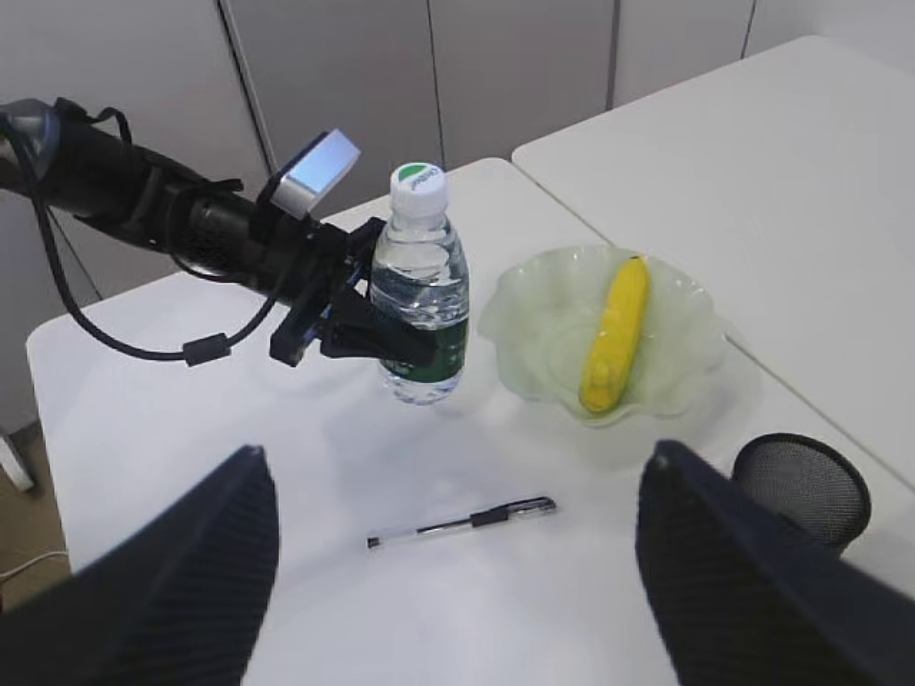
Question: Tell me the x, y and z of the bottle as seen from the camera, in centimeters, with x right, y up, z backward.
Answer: (-2.6, 2.5, -46.8)

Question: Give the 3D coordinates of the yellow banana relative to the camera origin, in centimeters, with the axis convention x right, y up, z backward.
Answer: (13.6, -3.6, -63.2)

